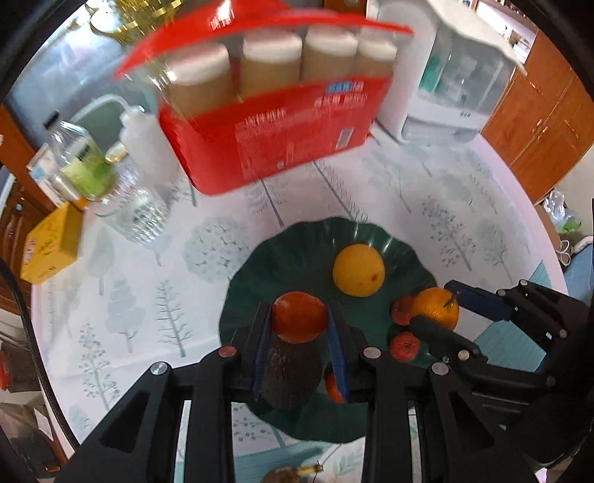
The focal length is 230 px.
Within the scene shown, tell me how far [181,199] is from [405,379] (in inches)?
13.02

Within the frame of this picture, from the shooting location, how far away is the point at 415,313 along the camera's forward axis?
0.14m

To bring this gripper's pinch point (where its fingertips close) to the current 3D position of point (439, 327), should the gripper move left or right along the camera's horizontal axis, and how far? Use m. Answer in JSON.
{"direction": "right", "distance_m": 0.089}

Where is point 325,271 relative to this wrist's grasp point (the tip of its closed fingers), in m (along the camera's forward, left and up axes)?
(0.119, -0.033, 0.013)

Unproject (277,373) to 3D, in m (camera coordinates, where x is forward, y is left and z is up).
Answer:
(0.162, 0.014, -0.096)

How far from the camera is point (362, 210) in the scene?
0.961 ft

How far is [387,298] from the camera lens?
0.787 ft

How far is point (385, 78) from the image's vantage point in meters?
0.20

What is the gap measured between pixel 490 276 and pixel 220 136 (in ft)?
1.35

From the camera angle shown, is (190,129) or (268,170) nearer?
(190,129)

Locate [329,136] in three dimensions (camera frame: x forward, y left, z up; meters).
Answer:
(0.278, -0.046, 0.155)

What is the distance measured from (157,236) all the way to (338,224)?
23.8 cm

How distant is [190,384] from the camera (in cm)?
6.4

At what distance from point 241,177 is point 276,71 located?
148mm

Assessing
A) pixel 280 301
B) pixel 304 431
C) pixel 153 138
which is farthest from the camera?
pixel 153 138

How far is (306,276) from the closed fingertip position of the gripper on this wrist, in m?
0.12

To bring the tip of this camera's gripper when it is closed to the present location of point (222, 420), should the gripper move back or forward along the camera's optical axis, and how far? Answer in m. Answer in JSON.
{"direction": "back", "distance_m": 0.082}

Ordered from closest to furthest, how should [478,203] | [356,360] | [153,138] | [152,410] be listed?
[152,410], [356,360], [153,138], [478,203]

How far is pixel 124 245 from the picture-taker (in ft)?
0.87

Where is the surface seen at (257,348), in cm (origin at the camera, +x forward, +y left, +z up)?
(8.3, 1.5, -3.8)

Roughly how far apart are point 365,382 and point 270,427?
194 mm

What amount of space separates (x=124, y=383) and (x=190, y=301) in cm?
15.5

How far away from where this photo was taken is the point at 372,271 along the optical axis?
20.6 cm

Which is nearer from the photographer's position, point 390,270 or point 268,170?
point 390,270

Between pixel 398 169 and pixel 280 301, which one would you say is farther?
pixel 398 169

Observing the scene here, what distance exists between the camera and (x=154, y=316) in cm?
23.0

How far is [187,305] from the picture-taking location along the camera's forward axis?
0.24m
